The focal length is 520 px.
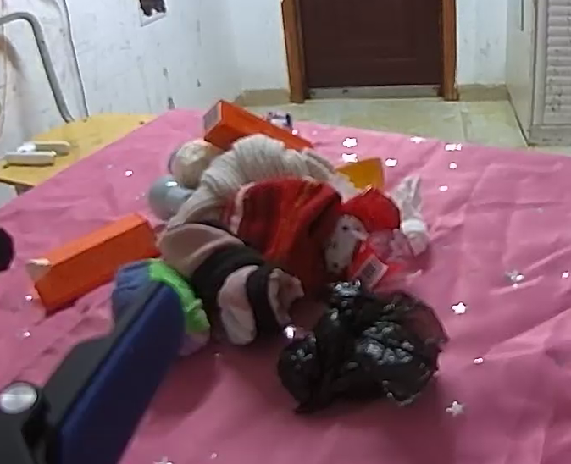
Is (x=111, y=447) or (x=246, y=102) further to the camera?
(x=246, y=102)

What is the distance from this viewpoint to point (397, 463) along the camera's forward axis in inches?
7.40

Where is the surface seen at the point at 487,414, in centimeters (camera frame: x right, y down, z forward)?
(7.8, 7.8, 19.4)

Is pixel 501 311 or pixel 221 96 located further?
pixel 221 96

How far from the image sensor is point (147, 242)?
33.7cm

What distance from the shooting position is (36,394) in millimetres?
78

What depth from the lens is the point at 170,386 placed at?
0.798 feet

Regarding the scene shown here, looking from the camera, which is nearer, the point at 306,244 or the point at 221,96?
the point at 306,244

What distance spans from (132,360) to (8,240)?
0.481 feet

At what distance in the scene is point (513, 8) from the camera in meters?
2.01

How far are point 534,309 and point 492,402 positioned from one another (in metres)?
0.07

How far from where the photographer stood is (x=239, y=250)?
26.6cm

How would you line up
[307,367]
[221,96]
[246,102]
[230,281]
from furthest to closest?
[246,102] → [221,96] → [230,281] → [307,367]

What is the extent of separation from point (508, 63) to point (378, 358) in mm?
2467

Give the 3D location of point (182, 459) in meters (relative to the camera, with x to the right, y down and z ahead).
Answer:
(-0.047, 0.097, 0.205)

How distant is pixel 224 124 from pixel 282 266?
123 mm

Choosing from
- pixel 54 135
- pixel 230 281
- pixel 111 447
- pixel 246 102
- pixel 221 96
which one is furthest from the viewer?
pixel 246 102

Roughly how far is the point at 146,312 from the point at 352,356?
0.399ft

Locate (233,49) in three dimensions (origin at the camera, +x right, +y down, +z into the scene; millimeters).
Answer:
(-303, -959, 2675)

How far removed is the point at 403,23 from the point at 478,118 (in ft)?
2.08

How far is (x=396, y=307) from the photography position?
216 mm

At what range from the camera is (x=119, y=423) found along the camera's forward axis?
89 millimetres

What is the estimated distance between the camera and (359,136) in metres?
0.46
